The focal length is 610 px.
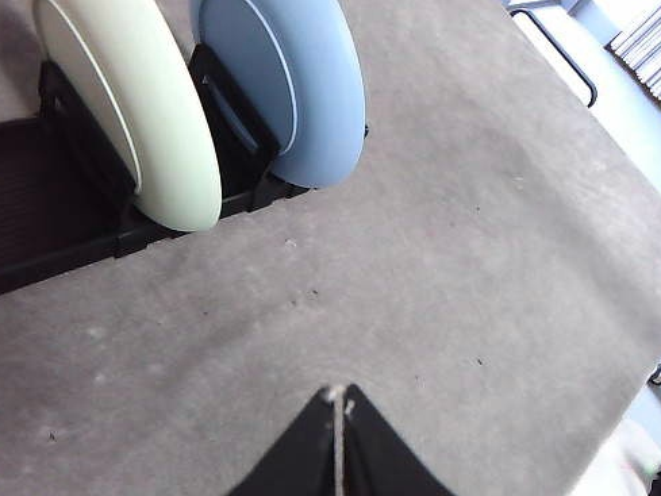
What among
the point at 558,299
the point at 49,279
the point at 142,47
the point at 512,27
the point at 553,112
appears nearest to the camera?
the point at 142,47

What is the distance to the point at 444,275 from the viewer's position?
585 millimetres

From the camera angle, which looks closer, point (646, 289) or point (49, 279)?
point (49, 279)

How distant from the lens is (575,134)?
870mm

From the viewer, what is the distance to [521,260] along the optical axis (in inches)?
25.83

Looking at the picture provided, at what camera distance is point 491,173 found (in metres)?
0.72

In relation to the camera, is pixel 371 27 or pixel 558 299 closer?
pixel 558 299

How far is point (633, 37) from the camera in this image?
339.0 centimetres

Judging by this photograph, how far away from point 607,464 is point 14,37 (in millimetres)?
620

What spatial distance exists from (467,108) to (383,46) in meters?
0.13

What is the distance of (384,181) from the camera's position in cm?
61.7

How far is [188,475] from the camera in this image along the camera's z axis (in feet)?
1.23

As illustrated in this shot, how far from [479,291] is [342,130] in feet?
0.88

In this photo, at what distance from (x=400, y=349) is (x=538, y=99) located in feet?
1.72

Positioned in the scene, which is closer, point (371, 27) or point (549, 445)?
point (549, 445)

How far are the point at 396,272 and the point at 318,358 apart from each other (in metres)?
0.13

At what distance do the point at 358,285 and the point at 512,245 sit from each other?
0.23 meters

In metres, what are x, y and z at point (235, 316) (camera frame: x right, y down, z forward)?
(-0.069, 0.051, 0.450)

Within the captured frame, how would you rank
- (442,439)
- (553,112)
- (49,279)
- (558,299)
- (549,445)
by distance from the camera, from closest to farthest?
(49,279) → (442,439) → (549,445) → (558,299) → (553,112)

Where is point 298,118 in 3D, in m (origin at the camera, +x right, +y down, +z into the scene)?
(-0.021, -0.086, 0.406)

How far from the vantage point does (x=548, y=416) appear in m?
0.55

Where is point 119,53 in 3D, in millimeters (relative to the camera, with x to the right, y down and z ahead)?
(-99, -91, 292)

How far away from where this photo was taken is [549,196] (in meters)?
0.75
